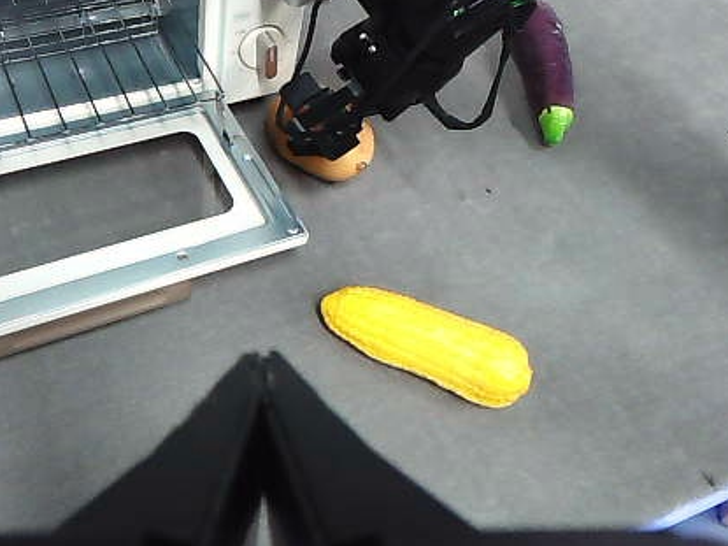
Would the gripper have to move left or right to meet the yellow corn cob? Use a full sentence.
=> To reach the yellow corn cob, the hand has to go right.
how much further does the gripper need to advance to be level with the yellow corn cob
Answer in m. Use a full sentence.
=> Ignoring sideways offset, the yellow corn cob is ahead of the fingertips along the tool axis by 0.314 meters.
